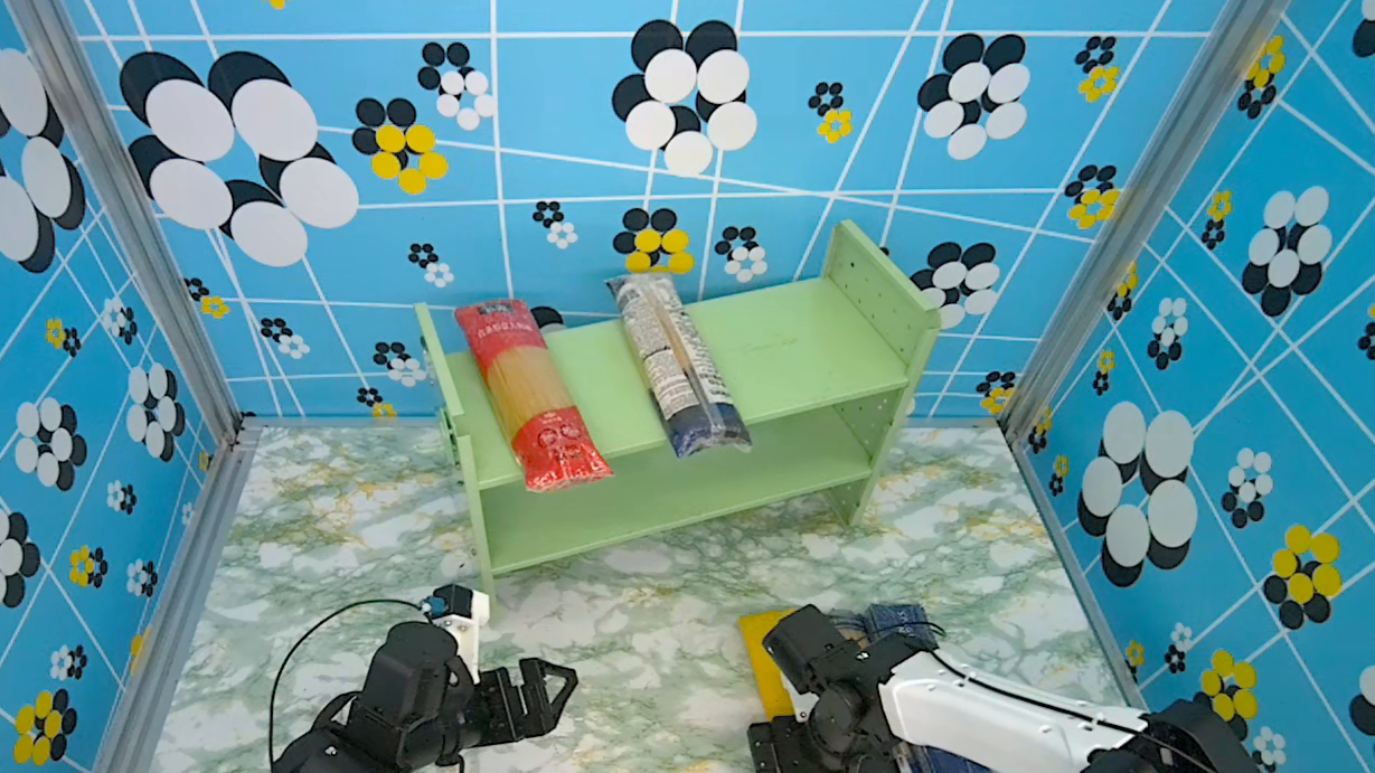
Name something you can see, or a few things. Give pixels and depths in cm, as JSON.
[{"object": "red spaghetti package", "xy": [557, 444], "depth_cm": 76.8}]
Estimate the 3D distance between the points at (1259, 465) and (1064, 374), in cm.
33.5
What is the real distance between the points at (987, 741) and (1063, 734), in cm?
6.0
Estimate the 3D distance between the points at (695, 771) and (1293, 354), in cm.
71.6
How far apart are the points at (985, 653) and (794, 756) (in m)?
0.335
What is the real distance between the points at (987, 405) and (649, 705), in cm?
71.8
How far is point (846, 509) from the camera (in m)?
1.105
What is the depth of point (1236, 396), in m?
0.862
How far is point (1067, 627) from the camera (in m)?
1.010
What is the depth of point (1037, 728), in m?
0.520
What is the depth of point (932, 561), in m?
1.071
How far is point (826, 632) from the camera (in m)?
0.745
